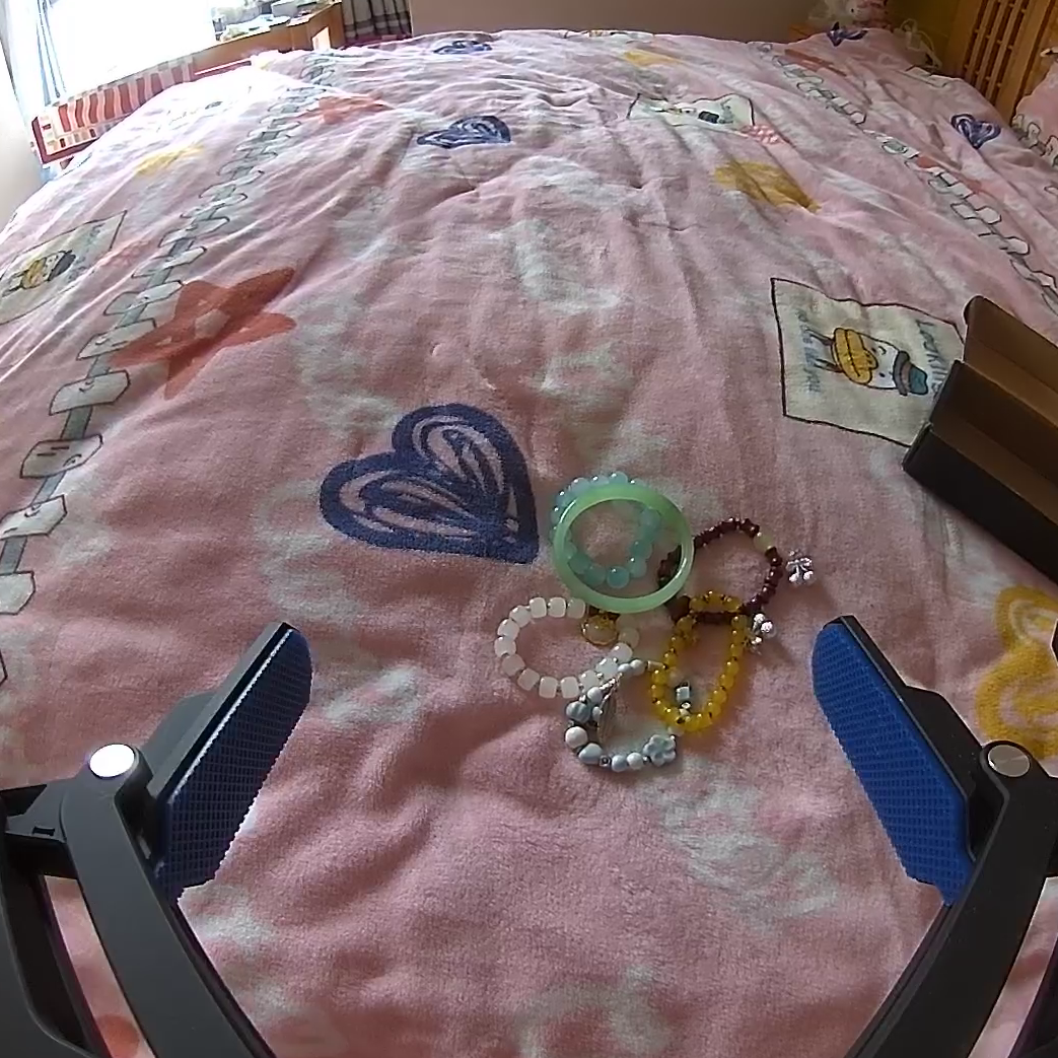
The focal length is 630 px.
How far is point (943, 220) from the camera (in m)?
0.592
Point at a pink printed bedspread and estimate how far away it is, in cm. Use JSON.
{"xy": [694, 266], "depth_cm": 50.5}
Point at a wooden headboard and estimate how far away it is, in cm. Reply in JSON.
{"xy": [998, 18], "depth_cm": 92.5}
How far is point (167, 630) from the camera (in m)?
0.282
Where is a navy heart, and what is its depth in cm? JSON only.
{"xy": [451, 485], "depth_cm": 35.4}
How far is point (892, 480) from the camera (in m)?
0.352
